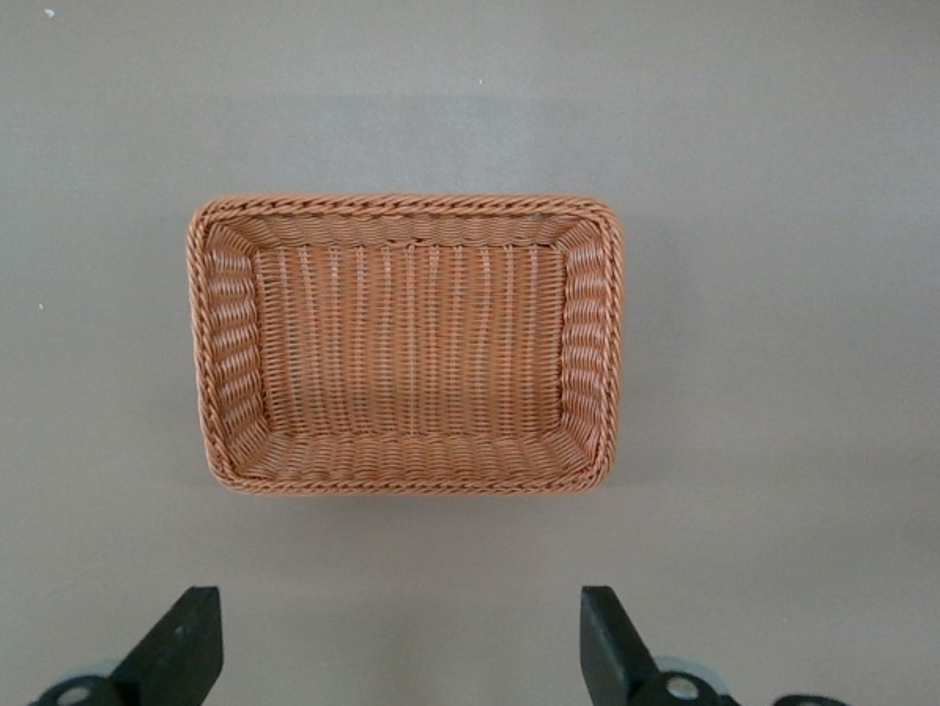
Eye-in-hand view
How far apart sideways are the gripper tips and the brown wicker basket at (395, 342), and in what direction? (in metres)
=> left by 0.030 metres
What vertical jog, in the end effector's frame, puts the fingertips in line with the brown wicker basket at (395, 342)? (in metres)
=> up by 0.052 metres
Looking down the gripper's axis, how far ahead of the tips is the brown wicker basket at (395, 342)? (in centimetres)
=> 38.6 centimetres
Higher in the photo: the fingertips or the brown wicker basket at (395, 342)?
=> the brown wicker basket at (395, 342)
